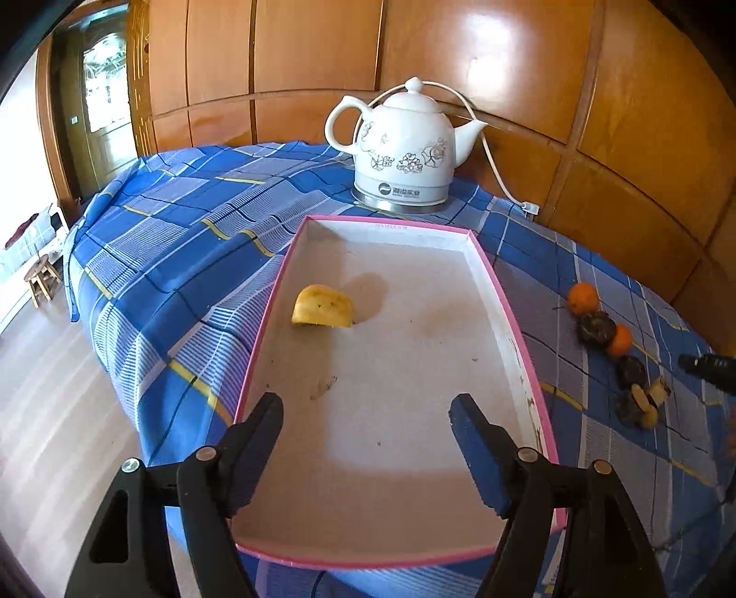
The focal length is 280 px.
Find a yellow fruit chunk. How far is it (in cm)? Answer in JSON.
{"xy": [323, 313], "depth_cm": 19.8}
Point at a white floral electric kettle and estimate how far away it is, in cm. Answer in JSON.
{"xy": [404, 152], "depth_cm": 30.9}
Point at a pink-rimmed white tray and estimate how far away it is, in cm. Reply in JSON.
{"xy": [503, 299], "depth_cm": 21.9}
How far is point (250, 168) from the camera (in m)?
0.50
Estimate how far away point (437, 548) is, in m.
0.12
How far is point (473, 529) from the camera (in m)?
0.12
